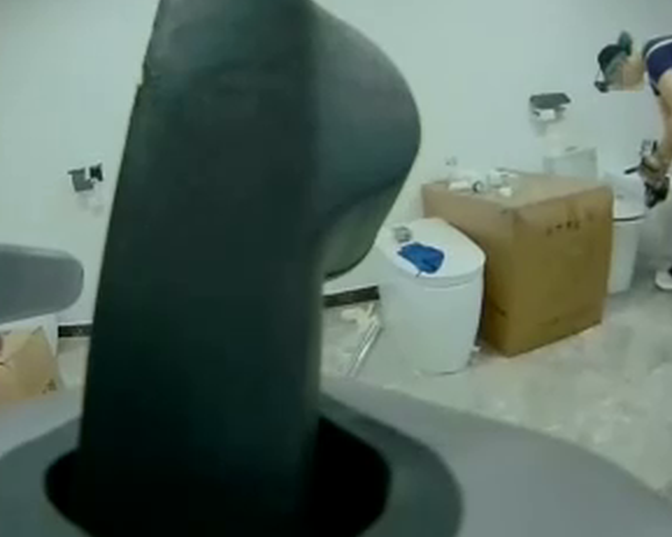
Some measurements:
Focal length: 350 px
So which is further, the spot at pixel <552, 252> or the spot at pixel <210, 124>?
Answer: The spot at pixel <552, 252>.
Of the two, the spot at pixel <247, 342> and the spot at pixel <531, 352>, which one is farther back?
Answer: The spot at pixel <531, 352>.
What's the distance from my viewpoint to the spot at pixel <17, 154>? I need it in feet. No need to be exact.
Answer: 5 ft.
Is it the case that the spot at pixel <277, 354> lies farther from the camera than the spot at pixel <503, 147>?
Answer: Nope.
